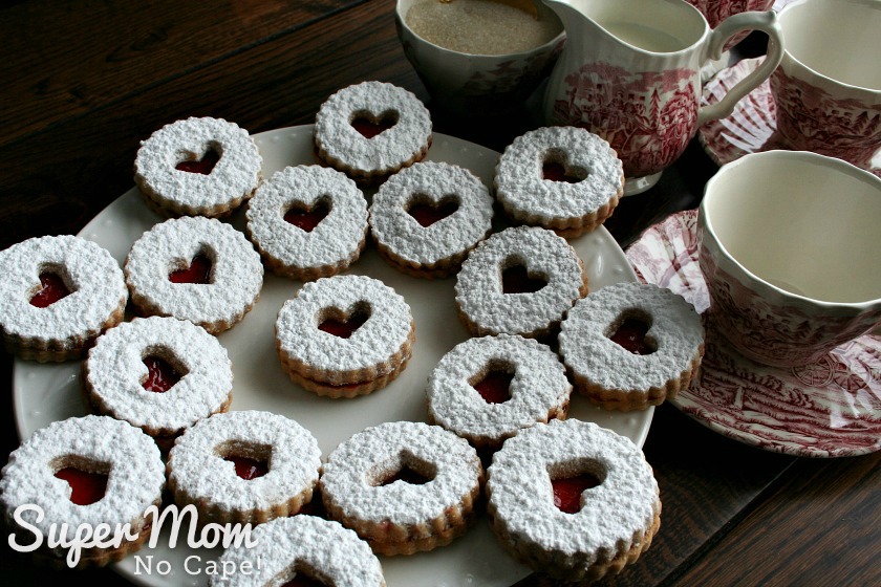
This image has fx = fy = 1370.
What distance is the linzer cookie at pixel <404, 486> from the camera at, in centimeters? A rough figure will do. 46cm
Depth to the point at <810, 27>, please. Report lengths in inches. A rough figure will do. 24in
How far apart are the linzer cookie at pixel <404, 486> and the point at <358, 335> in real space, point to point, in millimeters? 70mm
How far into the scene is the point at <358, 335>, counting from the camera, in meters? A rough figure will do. 0.51m
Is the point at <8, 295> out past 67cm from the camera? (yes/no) No
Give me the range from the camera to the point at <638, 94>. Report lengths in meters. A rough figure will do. 0.56m
